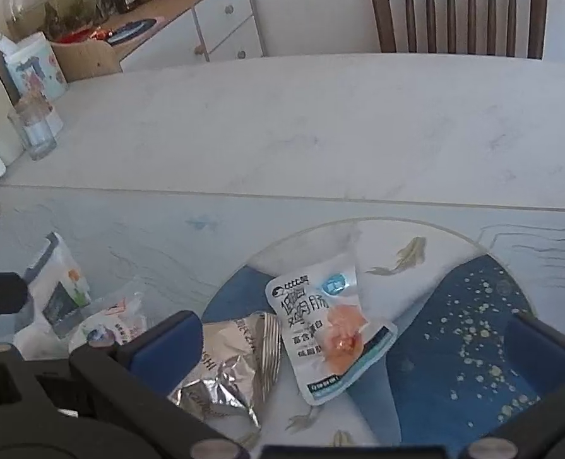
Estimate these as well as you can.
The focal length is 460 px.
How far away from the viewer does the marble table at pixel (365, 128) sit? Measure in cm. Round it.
49 cm
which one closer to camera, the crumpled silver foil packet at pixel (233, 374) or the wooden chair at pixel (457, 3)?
the crumpled silver foil packet
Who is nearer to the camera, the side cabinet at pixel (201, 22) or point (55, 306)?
point (55, 306)
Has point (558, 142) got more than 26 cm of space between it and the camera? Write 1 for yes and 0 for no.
1
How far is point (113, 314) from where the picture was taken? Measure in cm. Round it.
32 cm
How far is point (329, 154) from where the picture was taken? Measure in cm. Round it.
47 cm
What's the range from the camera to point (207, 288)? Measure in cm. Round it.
38 cm
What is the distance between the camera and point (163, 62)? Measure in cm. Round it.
94 cm
